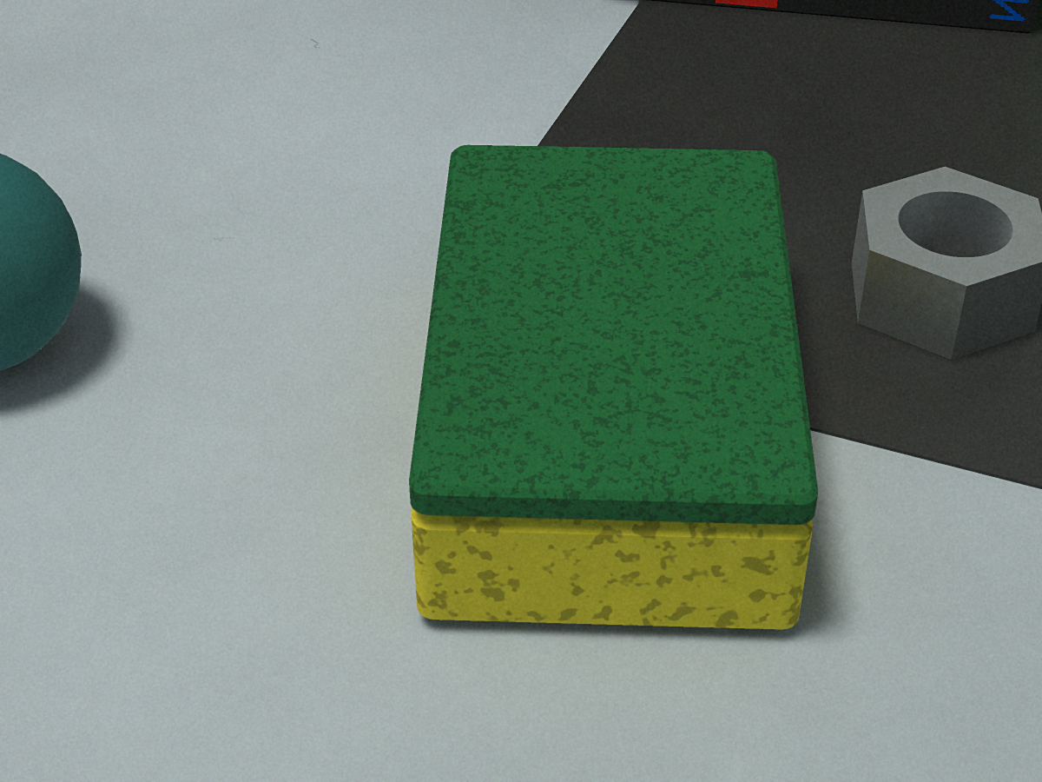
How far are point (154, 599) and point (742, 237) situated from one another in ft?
0.368

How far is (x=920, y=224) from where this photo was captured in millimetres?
323

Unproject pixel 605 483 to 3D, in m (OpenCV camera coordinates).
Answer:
(0.012, 0.013, 0.244)

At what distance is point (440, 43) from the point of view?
0.396 m

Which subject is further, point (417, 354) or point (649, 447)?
point (417, 354)

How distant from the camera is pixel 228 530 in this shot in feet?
0.915

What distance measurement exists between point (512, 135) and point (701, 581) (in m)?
0.143

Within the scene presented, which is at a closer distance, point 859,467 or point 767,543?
point 767,543

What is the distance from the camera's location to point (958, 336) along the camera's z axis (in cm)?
30.5

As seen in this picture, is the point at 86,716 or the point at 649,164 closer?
the point at 86,716

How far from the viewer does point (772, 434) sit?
0.824 feet

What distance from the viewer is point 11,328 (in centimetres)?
28.9

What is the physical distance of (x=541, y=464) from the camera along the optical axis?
0.809ft

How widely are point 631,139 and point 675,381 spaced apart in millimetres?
116

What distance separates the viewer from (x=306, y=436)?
0.296 meters

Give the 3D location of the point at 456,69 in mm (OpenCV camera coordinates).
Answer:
(-15, -72, 387)

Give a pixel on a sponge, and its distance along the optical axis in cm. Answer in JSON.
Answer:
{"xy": [612, 394], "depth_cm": 25.8}

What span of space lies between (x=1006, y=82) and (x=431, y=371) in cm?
18.2
